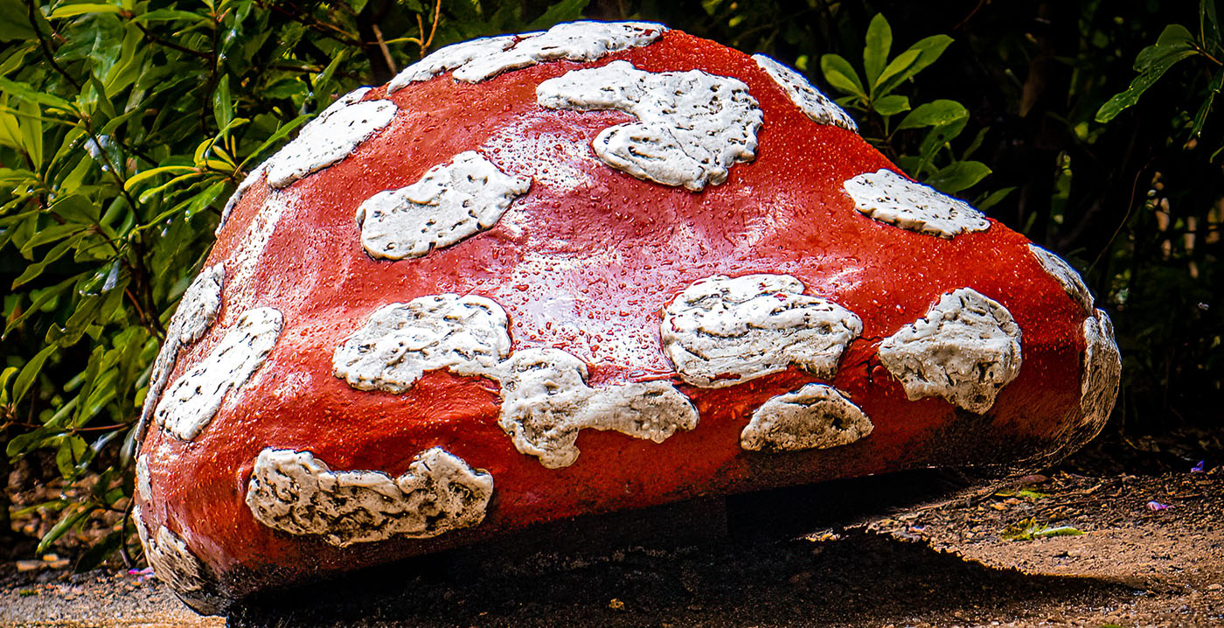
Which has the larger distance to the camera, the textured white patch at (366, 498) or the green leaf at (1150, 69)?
The green leaf.

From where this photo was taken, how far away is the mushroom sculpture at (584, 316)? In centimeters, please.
About 107.0 cm.

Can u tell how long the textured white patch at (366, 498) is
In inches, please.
About 7.5 in.

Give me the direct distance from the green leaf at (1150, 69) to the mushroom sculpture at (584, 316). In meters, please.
About 0.662 m.

